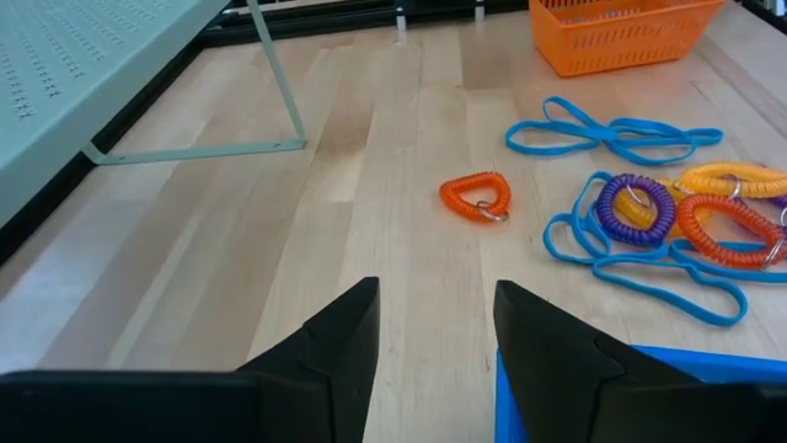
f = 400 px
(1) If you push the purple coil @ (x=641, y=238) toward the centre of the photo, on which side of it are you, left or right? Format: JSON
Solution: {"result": "right"}
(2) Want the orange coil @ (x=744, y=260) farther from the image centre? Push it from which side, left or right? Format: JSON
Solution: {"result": "left"}
